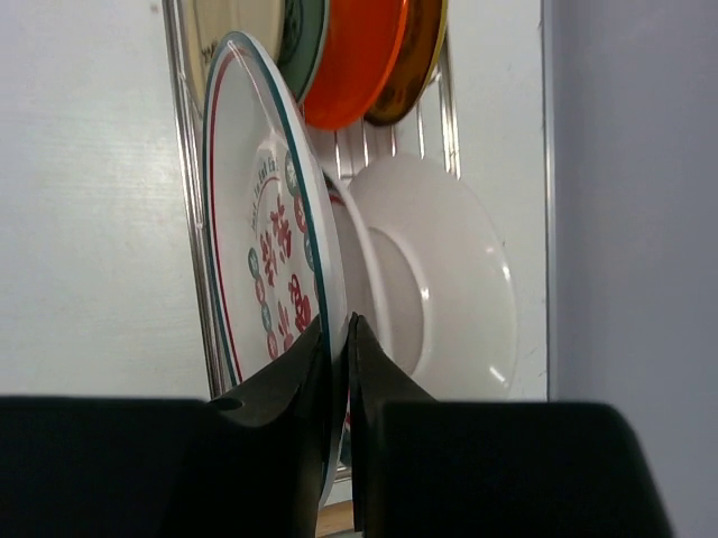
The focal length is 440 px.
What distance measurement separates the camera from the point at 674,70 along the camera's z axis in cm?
39.0

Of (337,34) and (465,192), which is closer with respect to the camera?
(465,192)

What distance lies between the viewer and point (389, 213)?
0.270 meters

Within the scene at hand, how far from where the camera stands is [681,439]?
410 millimetres

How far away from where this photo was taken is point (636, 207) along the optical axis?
1.436ft

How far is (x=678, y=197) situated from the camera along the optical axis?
39.6 cm

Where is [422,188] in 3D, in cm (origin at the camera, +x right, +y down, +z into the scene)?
(3.6, -5.0, 25.5)

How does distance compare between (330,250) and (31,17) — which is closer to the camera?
(330,250)

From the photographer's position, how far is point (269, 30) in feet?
0.815

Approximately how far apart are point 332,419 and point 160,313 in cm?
31.7

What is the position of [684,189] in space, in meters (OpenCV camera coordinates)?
(0.292, -0.077, 0.390)

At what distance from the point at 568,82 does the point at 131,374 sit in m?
0.542

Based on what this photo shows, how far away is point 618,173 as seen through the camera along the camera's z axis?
1.489 feet

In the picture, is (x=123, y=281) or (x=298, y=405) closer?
(x=298, y=405)

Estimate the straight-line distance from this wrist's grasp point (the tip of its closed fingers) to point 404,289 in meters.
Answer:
0.111

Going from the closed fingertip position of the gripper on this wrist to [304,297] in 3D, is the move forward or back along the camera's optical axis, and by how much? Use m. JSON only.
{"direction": "forward", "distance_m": 0.031}

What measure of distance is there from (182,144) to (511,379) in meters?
0.322

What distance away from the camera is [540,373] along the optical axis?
49.4cm

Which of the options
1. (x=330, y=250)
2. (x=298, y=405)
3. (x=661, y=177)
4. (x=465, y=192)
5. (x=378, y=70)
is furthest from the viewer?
(x=661, y=177)

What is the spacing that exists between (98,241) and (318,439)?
1.155 ft

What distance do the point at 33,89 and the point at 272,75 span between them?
12.80 inches

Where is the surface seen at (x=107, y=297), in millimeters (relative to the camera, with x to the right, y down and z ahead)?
(-216, 19, 373)

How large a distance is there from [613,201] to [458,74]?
21.1 cm

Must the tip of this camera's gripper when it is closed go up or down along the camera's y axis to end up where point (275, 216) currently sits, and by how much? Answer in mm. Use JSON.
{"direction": "up", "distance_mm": 42}

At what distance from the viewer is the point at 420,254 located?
0.826ft

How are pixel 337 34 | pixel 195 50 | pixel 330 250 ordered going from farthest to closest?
pixel 195 50 > pixel 337 34 > pixel 330 250

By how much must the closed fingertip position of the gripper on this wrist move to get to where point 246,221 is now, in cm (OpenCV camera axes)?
(-5.1, -4.4, 7.3)
